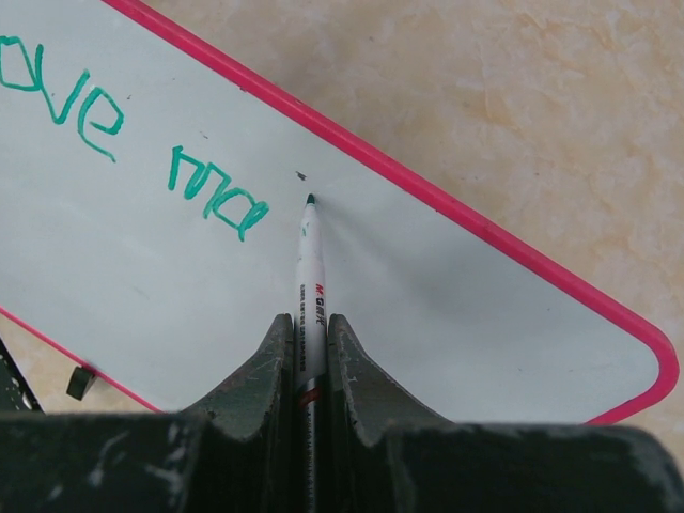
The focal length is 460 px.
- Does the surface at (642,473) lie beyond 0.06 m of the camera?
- no
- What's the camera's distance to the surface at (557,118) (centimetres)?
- That's 41.5 cm.
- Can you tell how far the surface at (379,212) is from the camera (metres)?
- It's about 0.176 m away.
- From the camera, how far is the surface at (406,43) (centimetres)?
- Its depth is about 41.1 cm.
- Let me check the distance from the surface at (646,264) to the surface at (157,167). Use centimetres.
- I'd say 40.9 cm.
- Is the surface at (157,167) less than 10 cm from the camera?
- no
